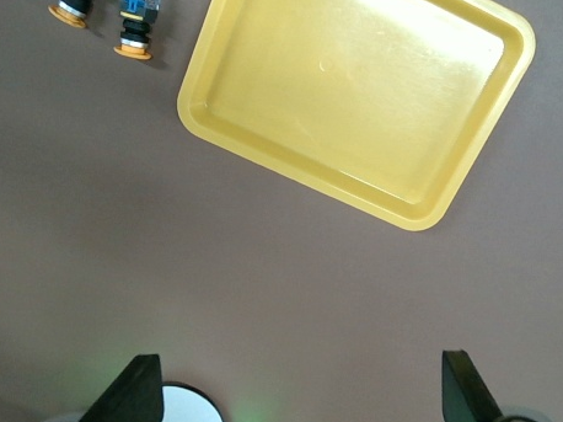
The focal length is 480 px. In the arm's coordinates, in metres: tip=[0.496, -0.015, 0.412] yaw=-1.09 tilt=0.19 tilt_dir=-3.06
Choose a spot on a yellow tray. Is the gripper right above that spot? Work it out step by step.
Yellow tray: at (348, 68)
Going straight down, the gripper lands at: (346, 135)
Error right in the image ≈ 0.002 m
Error up in the image ≈ 0.077 m
Image right, in the arm's axes = (cos(yaw), sin(yaw)) = (cos(-1.09), sin(-1.09)) = (0.462, -0.887)
Image up, in the arm's axes = (-sin(yaw), cos(yaw)) = (0.887, 0.462)
Move = error right * image right + error up * image up = 0.002 * (0.462, -0.887) + 0.077 * (0.887, 0.462) = (0.069, 0.034) m
Target = tip + move = (0.496, -0.015) + (0.069, 0.034) = (0.565, 0.019) m
Length of the move = sqrt(0.069^2 + 0.034^2) = 0.077 m
Lined up (within 0.02 m)? 0.077 >= 0.02, so no
